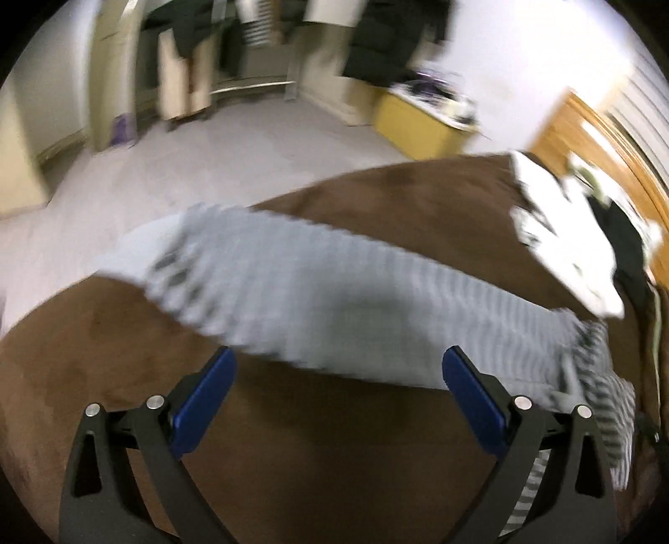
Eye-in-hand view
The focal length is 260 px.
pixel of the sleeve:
334,293
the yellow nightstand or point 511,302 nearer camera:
point 511,302
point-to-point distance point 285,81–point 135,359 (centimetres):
192.6
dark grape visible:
False
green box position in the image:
No green box in view
